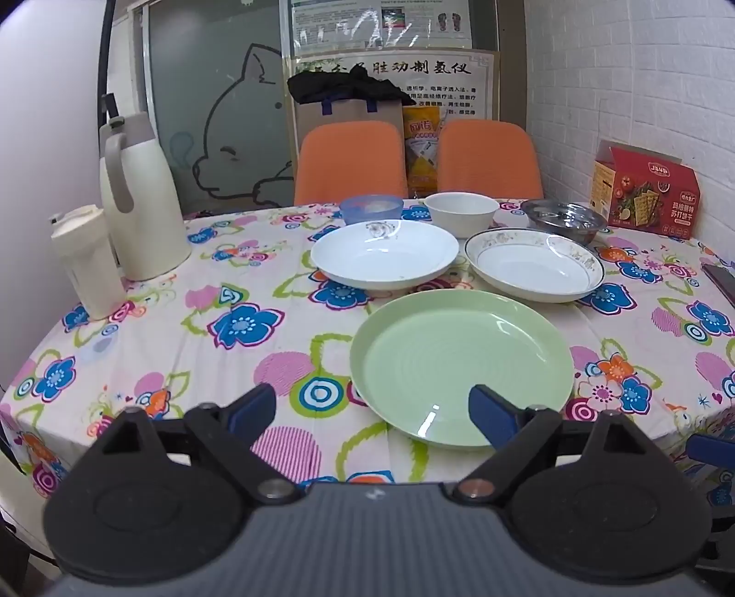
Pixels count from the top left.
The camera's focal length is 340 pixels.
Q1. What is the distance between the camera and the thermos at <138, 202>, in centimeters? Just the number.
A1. 38.1

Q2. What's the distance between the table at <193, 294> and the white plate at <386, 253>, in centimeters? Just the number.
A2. 26.2

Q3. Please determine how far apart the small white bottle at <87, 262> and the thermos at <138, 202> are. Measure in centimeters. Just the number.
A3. 11.7

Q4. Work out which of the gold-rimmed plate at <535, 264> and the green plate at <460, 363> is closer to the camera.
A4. green plate

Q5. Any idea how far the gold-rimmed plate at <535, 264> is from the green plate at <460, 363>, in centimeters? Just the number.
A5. 21.6

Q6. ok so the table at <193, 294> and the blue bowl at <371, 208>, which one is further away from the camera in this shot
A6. blue bowl

